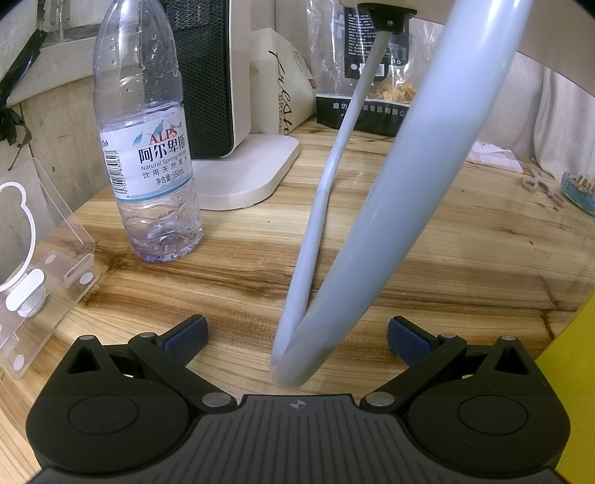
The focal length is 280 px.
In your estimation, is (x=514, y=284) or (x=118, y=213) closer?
(x=514, y=284)

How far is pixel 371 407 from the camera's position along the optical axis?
2.22 inches

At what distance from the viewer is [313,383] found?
0.423ft

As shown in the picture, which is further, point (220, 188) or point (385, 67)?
point (385, 67)

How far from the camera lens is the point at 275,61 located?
14.25 inches

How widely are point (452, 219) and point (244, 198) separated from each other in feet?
0.698

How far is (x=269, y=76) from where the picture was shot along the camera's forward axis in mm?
363

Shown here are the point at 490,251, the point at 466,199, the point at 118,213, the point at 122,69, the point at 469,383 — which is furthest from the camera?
the point at 466,199

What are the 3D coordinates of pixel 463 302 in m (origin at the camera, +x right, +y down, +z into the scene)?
(0.117, 0.037, 0.168)

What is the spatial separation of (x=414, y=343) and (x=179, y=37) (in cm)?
33.4

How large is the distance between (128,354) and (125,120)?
13.3cm

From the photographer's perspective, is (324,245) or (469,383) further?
(324,245)

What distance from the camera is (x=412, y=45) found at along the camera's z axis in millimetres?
429

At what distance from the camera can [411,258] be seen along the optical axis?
207mm

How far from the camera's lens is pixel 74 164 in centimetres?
26.9

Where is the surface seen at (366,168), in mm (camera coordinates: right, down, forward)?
(92, -110, 351)

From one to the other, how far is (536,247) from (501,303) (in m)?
0.130

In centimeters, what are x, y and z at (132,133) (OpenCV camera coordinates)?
(-9.9, -7.1, 13.4)

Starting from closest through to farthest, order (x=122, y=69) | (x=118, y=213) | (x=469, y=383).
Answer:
(x=469, y=383), (x=122, y=69), (x=118, y=213)

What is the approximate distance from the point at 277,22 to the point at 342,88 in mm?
234

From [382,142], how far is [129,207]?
43.1 centimetres

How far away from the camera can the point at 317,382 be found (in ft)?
0.423

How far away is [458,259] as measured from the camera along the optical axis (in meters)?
0.205
